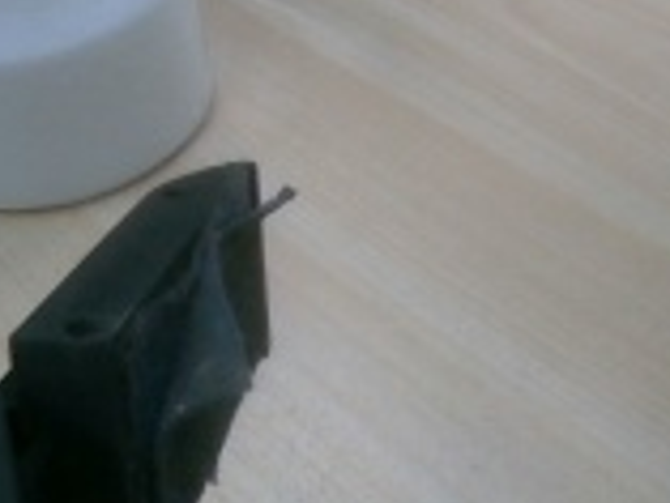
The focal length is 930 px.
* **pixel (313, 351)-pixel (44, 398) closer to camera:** pixel (44, 398)
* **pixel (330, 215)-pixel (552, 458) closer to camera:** pixel (552, 458)
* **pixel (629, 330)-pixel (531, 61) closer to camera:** pixel (629, 330)
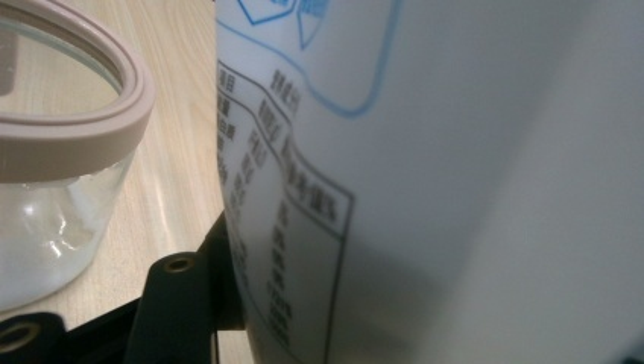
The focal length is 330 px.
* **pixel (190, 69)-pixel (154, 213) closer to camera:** pixel (154, 213)
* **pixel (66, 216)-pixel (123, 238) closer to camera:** pixel (66, 216)
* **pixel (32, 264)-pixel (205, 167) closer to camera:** pixel (32, 264)
